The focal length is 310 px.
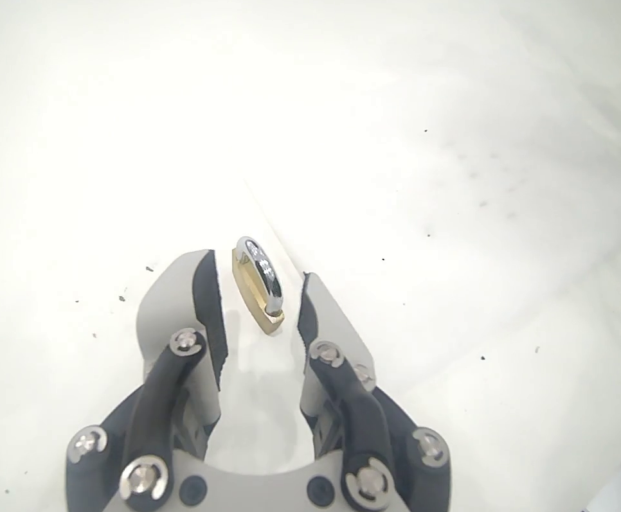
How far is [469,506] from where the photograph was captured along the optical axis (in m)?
0.164

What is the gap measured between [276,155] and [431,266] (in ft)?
0.429

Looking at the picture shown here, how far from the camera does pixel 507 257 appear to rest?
0.230m

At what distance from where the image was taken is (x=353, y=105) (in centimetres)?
26.0

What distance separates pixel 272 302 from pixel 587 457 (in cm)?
22.1

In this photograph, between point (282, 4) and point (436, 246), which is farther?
point (282, 4)

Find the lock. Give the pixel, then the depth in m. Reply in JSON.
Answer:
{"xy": [254, 302], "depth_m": 0.159}

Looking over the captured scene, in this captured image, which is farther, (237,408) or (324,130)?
(324,130)

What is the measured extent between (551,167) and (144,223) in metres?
0.318

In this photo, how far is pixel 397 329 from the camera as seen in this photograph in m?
0.193

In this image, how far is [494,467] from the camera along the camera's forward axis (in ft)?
0.575

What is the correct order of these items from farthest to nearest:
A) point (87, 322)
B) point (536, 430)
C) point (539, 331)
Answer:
point (539, 331)
point (536, 430)
point (87, 322)

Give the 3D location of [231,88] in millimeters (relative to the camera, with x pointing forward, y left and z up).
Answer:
(245, 62, 133)

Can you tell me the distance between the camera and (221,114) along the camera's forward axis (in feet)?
0.763

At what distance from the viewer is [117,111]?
217mm

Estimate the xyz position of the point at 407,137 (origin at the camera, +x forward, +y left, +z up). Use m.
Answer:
(0.256, -0.074, 0.091)

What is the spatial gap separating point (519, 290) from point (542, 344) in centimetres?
3.7

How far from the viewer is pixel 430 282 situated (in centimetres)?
21.0
